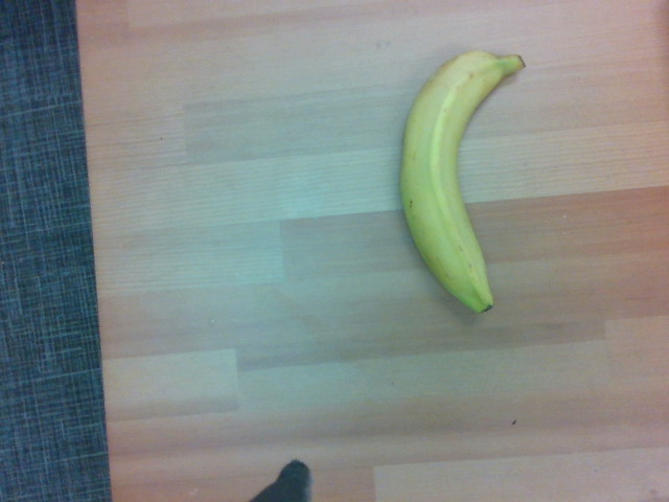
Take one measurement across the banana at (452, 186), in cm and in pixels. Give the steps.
Actual span ≈ 14.6 cm
Edges: (440, 281), (470, 51)
Apparent span = sqrt((470 - 440)^2 + (281 - 51)^2) = 232 px
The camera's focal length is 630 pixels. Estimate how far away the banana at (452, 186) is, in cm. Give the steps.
Distance from the camera = focal length * actual span / apparent span = 630 * 14.6 / 232 = 39.6 cm
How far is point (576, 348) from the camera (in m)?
0.41
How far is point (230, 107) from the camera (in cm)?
42.5
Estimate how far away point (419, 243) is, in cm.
39.1
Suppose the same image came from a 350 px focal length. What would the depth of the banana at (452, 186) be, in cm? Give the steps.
Distance from the camera = focal length * actual span / apparent span = 350 * 14.6 / 232 = 22.0 cm
